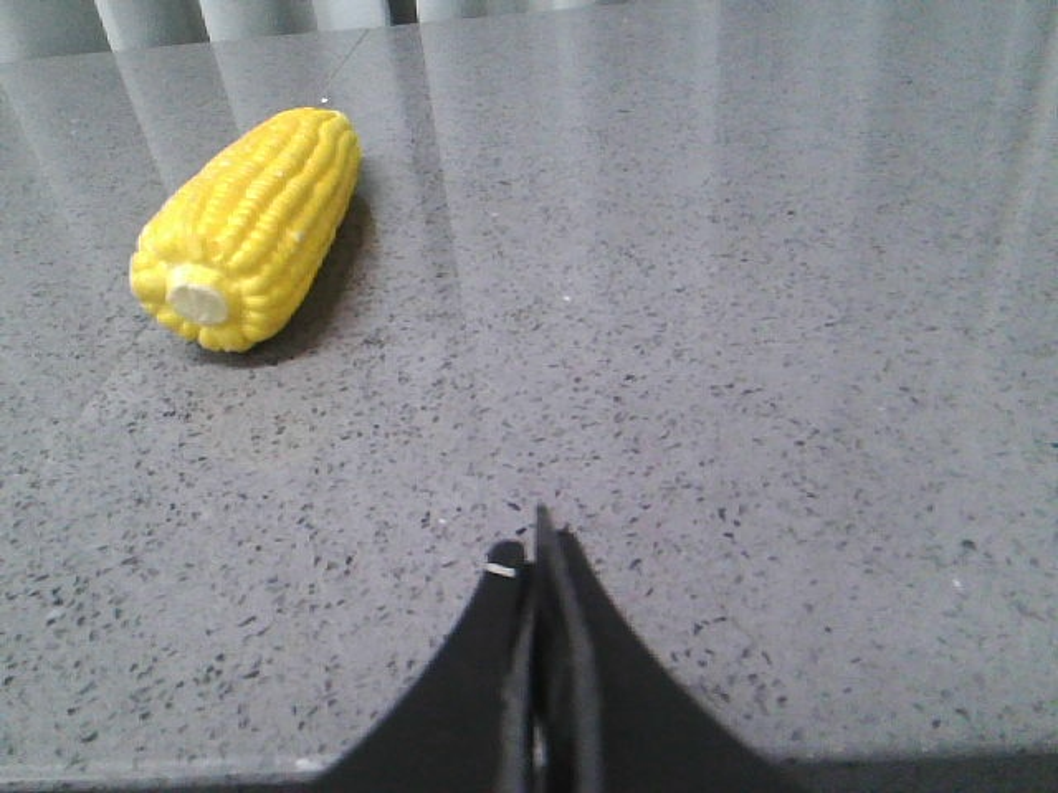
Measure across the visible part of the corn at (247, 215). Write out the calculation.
Physical span ≈ 5.1 cm
Endpoints: (198, 172), (314, 273)
Span in pixels = √((314 - 198)² + (273 - 172)²) = 154 px
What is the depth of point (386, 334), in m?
0.269
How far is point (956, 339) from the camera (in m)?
0.236
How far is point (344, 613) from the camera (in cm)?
17.5
